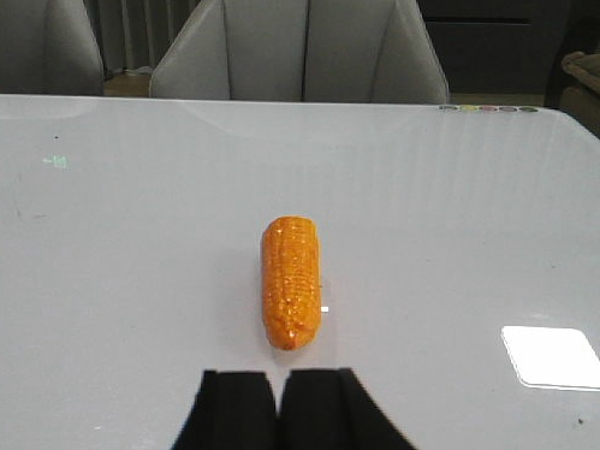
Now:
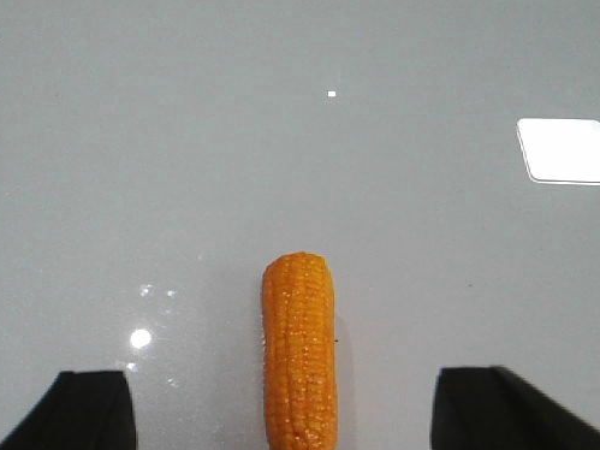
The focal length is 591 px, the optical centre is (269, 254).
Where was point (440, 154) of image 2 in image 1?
[401, 197]
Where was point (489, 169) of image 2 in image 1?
[439, 204]
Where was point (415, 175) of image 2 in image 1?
[381, 206]
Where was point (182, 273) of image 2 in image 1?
[195, 250]
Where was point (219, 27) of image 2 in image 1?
[229, 135]
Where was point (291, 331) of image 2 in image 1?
[284, 249]
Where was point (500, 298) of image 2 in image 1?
[450, 267]
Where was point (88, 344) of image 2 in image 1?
[117, 284]
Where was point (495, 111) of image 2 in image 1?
[442, 177]
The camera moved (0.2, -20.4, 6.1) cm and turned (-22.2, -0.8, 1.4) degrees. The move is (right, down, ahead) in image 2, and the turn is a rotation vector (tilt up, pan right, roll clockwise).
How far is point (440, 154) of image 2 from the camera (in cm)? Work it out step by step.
Match in image 1: (401, 197)
Lens distortion: small
With the camera's turn undone = (401, 197) rotated by (22.2, 0.8, -1.4) degrees = (422, -61)
Disparity in y = -61 - 154 = -215 px
Pixels from centre = -61 - 254 = -315 px
Depth = (focal length · move down - pixels from centre · move ahead) / disparity = (591 · (-20.4) - (-315) · 6.1) / (-215) = (-12056.4 - (-1921.5)) / (-215) = -10134.9 / (-215) = 47.1 cm
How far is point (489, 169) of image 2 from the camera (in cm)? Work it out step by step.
Match in image 1: (439, 204)
Lens distortion: small
With the camera's turn undone = (439, 204) rotated by (22.2, 0.8, -1.4) degrees = (465, -54)
Disparity in y = -54 - 169 = -223 px
Pixels from centre = -54 - 254 = -308 px
Depth = (focal length · move down - pixels from centre · move ahead) / disparity = (591 · (-20.4) - (-308) · 6.1) / (-223) = (-12056.4 - (-1878.8)) / (-223) = -10177.6 / (-223) = 45.6 cm
